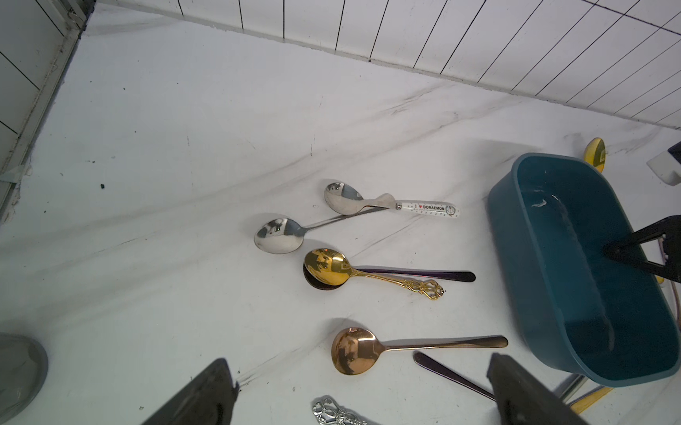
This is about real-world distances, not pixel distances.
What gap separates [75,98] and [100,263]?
0.17m

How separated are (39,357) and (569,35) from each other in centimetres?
69.1

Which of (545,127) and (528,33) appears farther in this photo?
(545,127)

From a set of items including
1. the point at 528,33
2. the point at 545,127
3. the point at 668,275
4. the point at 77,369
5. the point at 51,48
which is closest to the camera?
the point at 77,369

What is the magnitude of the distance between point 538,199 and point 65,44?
623 mm

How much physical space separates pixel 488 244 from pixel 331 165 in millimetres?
224

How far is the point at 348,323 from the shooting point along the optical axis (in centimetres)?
26.9

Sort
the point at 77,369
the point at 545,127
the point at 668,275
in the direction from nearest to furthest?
1. the point at 77,369
2. the point at 668,275
3. the point at 545,127

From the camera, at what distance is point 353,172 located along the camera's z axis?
33.3 centimetres

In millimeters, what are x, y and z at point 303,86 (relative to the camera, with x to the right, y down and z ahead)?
(-48, -160, 366)

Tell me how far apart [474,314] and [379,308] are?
0.382 feet

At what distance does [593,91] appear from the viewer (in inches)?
18.60

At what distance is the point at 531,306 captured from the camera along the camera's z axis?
27.3 cm

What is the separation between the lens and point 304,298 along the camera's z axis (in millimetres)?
270

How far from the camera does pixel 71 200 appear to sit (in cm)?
25.9

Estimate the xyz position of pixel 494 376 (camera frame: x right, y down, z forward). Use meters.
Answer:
(0.048, 0.047, 0.078)

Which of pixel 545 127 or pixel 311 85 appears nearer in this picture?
pixel 311 85

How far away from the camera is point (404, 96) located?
40.0 centimetres

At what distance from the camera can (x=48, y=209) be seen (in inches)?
9.96

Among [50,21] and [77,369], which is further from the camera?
[50,21]

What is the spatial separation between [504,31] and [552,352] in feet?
1.31

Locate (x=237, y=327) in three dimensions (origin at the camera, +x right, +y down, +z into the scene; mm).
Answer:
(-94, 100, 249)

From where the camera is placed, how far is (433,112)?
0.40 m
